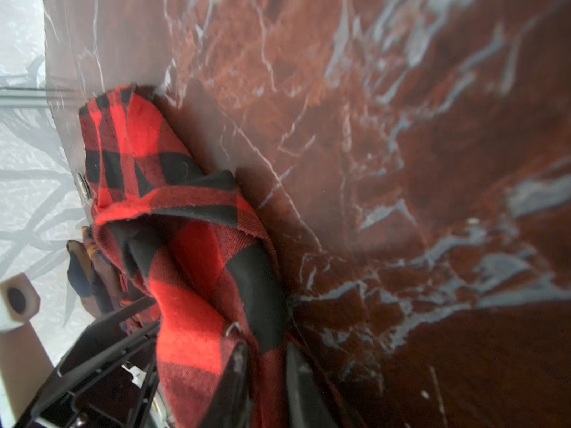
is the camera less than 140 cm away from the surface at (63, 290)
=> yes
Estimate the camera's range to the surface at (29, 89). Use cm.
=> 50.0 cm, roughly.
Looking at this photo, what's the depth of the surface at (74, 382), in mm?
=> The depth is 137 mm.
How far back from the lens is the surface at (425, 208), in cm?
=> 7.0 cm from the camera.
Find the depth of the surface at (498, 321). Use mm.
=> Approximately 66 mm.
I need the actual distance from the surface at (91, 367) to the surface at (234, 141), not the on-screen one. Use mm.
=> It comes to 165 mm.
